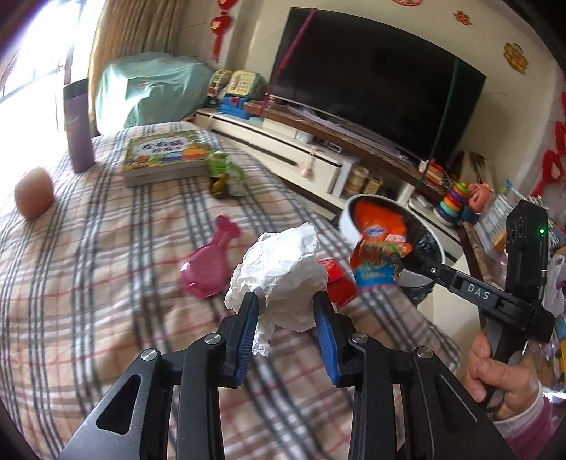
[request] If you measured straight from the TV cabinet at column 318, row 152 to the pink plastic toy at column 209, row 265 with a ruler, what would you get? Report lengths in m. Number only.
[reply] 1.061
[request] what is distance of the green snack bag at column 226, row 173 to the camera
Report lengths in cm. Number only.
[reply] 30.4
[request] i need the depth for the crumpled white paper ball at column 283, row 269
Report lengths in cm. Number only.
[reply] 11.2
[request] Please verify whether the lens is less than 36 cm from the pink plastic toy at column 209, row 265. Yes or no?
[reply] yes
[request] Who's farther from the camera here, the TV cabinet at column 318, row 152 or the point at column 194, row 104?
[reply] point at column 194, row 104
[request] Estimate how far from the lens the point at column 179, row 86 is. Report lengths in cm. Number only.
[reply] 110.9
